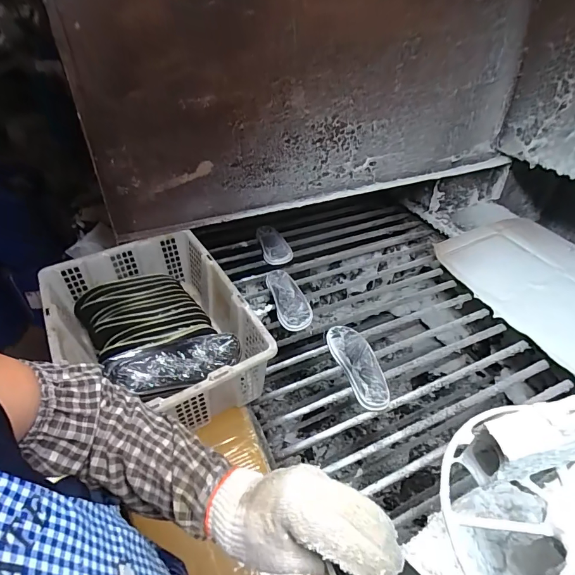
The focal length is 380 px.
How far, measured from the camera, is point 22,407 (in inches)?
12.87

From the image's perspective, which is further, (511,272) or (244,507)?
(511,272)

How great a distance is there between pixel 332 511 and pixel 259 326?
430mm

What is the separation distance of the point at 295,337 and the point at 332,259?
0.39 meters

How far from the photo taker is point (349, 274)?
1306 mm

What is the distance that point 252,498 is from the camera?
0.32m

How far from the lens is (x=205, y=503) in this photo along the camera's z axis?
0.34m

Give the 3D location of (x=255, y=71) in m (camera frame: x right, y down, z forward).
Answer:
(-0.081, -0.543, 0.948)

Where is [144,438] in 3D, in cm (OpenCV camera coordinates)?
(-14.6, 15.4, 38.3)

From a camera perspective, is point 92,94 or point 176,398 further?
point 92,94

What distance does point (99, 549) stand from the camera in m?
0.28

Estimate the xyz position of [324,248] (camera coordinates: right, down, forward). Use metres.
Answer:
(0.126, -0.133, 1.282)

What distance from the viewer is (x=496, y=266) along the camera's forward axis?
1.11 m

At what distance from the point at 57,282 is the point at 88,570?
0.74m

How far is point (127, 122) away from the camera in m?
0.80

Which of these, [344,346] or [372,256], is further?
[372,256]

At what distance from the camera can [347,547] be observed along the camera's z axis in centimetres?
28.3

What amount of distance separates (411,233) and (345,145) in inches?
19.38

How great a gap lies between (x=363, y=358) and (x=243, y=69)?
2.538 feet

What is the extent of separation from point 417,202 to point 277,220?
0.54 meters

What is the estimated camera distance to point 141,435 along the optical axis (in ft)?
1.26

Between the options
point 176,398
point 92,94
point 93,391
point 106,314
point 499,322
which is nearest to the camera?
point 93,391

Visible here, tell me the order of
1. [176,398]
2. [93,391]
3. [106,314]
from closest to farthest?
[93,391] < [176,398] < [106,314]
